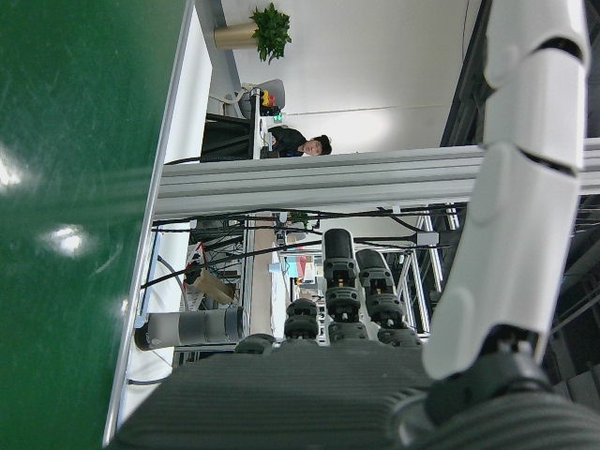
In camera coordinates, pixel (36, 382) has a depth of 7.4in.
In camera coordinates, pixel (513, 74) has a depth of 2.9in.
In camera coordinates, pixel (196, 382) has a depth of 3.3in.
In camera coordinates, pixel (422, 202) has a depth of 18.9in.
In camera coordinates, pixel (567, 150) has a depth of 2.6in.
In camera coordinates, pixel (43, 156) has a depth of 8.0in.
